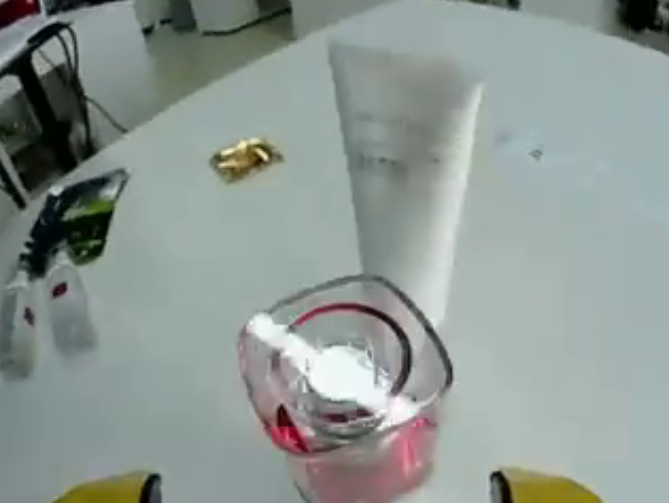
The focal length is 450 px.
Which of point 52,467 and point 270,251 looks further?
point 270,251

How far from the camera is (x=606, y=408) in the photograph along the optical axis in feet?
0.740

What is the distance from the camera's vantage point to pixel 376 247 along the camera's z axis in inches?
7.86

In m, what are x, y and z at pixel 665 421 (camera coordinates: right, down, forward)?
(0.208, 0.101, 0.210)

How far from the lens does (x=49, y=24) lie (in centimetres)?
45.2

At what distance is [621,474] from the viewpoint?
194 millimetres

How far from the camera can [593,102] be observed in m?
0.504

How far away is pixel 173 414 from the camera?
0.259m

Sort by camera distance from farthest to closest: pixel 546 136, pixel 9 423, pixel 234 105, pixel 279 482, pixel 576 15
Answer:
pixel 576 15, pixel 234 105, pixel 546 136, pixel 9 423, pixel 279 482

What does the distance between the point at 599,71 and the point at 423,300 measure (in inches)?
24.51

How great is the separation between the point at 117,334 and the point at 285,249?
14.9cm

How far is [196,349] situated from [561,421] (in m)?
0.241

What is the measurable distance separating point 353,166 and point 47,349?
0.295m

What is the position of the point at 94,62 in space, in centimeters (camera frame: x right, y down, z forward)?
(-106.3, -86.8, 168.4)

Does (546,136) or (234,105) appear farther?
(234,105)

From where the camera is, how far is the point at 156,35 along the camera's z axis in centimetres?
393.0

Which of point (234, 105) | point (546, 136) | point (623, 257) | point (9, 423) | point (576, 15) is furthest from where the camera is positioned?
point (576, 15)

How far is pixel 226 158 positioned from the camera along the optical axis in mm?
472

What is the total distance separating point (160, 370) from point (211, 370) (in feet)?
0.127

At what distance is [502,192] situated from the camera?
38.1cm

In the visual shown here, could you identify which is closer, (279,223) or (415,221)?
(415,221)

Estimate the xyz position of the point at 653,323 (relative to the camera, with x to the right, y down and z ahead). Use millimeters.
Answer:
(230, 47, 262)

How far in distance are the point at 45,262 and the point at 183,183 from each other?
0.167 meters
